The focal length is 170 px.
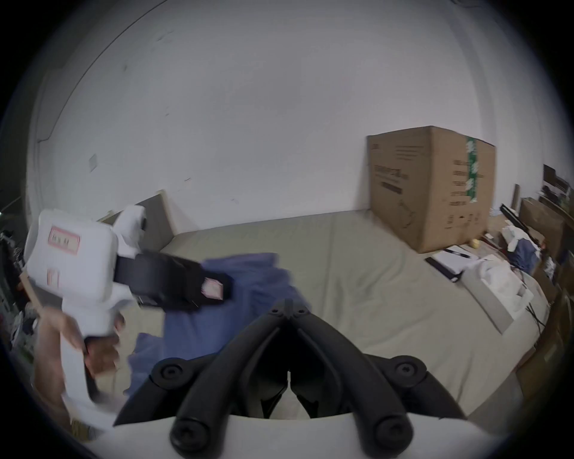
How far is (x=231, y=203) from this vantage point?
1123mm

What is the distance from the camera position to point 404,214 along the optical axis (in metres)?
0.66

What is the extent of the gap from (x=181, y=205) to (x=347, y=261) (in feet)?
3.93

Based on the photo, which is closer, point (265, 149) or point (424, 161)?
point (424, 161)

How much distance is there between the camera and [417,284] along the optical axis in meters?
0.42

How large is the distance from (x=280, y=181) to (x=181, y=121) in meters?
0.84

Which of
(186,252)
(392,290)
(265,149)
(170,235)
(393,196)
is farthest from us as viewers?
(170,235)

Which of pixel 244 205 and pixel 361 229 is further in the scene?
pixel 244 205

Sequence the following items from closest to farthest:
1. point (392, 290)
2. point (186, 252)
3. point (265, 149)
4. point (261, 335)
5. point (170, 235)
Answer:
point (261, 335) → point (392, 290) → point (186, 252) → point (265, 149) → point (170, 235)

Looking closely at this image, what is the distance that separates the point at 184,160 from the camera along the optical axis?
1.00m

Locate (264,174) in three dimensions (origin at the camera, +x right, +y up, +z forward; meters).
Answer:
(-0.140, 0.351, 1.041)

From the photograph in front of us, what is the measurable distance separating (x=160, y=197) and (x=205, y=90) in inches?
32.87

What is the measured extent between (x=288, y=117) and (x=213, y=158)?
552mm

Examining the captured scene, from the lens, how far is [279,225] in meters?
1.03

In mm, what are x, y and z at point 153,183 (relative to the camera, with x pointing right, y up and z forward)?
(-1064, 372, 1058)

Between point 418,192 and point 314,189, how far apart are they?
0.65m

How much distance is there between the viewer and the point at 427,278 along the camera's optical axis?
42.4 cm

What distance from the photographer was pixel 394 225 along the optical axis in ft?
2.47

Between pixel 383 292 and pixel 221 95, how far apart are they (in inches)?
52.11

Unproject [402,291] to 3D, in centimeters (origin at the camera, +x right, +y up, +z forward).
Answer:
(34.8, -18.5, 41.3)

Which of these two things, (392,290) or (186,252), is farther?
(186,252)

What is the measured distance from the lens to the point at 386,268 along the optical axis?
0.52 metres

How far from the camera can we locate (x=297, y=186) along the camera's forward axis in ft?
3.50
